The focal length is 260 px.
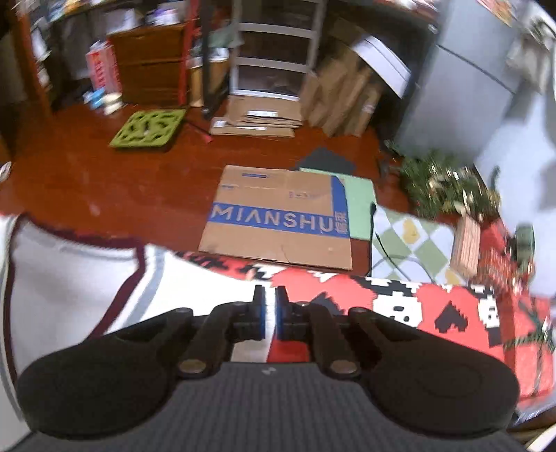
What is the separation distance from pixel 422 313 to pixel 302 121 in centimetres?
119.8

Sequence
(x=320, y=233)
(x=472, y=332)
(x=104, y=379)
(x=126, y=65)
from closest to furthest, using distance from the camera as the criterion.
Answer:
1. (x=104, y=379)
2. (x=472, y=332)
3. (x=320, y=233)
4. (x=126, y=65)

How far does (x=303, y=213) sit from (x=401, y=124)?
707mm

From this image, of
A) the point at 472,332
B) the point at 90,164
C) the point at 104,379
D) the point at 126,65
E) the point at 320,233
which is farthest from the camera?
the point at 126,65

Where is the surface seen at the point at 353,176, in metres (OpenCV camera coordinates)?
(0.349, -0.216, 1.007)

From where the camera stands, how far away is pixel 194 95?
1.203m

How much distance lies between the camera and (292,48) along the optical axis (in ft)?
3.773

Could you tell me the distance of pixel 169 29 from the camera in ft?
2.977

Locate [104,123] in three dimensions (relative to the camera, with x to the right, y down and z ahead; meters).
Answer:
(-0.951, -0.609, 1.187)

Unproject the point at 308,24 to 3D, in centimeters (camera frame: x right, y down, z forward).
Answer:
(20.6, -106.9, 102.9)

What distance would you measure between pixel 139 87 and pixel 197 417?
163.0 cm

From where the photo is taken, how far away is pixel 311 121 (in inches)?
48.29

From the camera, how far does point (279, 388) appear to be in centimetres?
4.9

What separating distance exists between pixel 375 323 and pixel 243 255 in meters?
0.691

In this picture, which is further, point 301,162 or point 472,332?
point 301,162

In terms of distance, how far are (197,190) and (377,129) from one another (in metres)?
0.996

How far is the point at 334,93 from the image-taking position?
107.3 cm

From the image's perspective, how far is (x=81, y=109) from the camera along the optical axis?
1321 mm

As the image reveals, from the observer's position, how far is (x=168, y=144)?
106.0 cm

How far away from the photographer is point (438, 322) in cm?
16.8

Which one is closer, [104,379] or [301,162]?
[104,379]

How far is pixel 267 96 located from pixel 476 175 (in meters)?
1.265

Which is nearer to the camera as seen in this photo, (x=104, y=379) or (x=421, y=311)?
(x=104, y=379)
